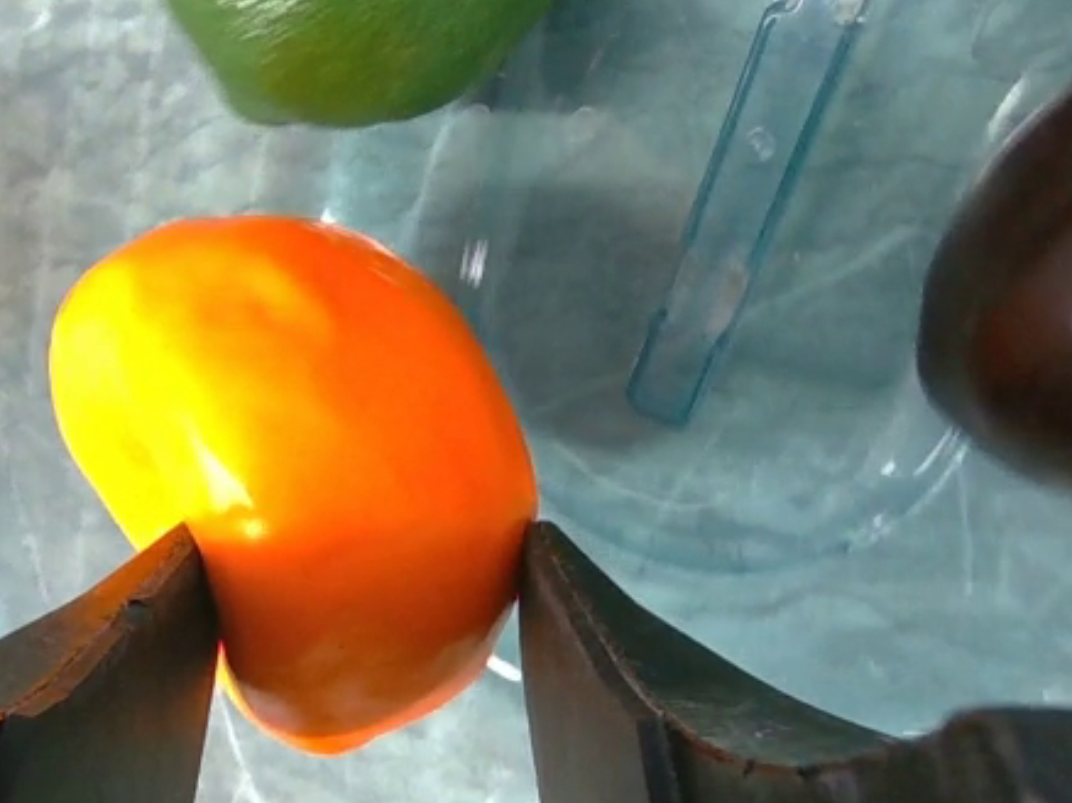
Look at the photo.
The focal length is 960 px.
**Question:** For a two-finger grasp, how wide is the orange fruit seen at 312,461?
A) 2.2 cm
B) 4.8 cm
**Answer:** B

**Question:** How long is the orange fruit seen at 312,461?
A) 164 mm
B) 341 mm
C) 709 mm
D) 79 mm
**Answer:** D

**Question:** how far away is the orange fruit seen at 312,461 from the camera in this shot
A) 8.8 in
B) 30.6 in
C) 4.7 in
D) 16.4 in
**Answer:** C

